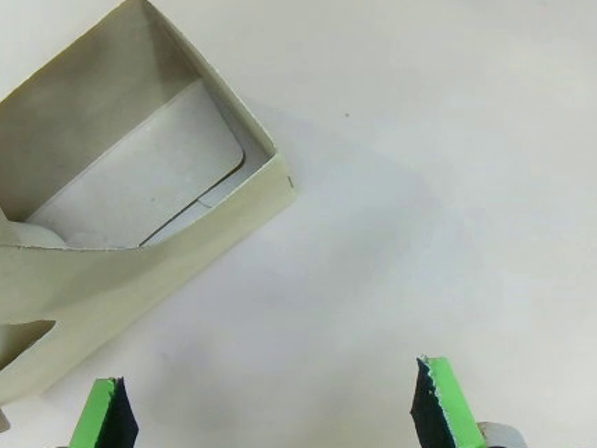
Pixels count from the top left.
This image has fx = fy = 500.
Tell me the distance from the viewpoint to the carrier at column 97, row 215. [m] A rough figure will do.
0.25 metres.
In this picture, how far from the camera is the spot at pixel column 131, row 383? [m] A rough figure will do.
0.24 metres.
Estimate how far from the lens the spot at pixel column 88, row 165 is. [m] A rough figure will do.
0.25 metres.
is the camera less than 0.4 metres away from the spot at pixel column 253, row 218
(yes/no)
Yes.
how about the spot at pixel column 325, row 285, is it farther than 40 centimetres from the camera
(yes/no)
No.
